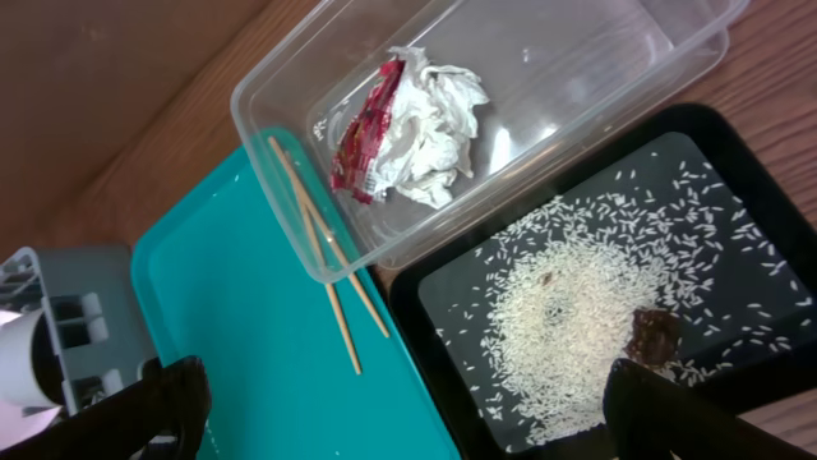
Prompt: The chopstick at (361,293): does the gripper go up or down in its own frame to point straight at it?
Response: down

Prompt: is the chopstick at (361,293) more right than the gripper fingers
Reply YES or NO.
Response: NO

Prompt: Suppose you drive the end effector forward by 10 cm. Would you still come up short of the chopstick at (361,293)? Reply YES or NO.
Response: YES

